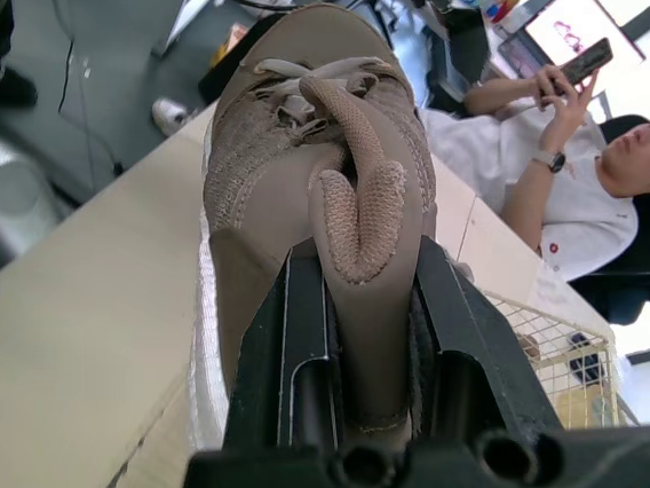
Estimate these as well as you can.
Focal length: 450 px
the spot at pixel <253, 156> range from camera (inches) = 4.8
distance from the spot at pixel <100, 217> to the spot at pixel <489, 222> (inches) = 22.7
the spot at pixel <489, 222> camera distance (inches) = 28.7
viewer distance to the spot at pixel <100, 217> (inches) = 15.1
camera-to-spot at pixel <383, 273> distance (inches) = 2.7
straight-line distance the spot at pixel <140, 459> to the spot at pixel <46, 266> (inches) = 6.4
the spot at pixel <46, 266> depth value (inches) = 13.6
the spot at pixel <383, 273> / the spot at pixel <331, 38> distance (inches) = 6.2
